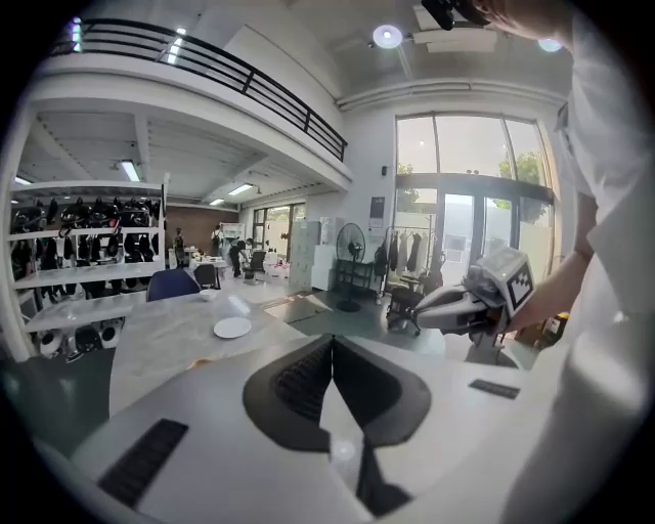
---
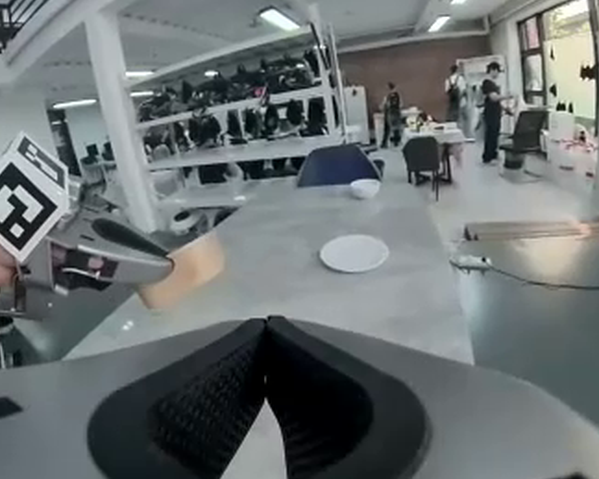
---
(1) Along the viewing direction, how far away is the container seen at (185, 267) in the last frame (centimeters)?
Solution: Looks like 30 centimeters.
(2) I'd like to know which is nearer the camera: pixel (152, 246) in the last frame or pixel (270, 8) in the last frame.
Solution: The nearer one is pixel (152, 246) in the last frame.
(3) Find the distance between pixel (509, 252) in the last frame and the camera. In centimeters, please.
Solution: It's roughly 166 centimeters from the lens.
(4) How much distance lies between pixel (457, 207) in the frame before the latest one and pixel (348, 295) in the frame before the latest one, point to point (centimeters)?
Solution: Around 294 centimeters.
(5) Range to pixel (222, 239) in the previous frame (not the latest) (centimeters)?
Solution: 495 centimeters or so.
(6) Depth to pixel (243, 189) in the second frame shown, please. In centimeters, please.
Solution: I'd say 271 centimeters.
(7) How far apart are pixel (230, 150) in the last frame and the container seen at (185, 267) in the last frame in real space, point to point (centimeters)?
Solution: Estimated: 237 centimeters.
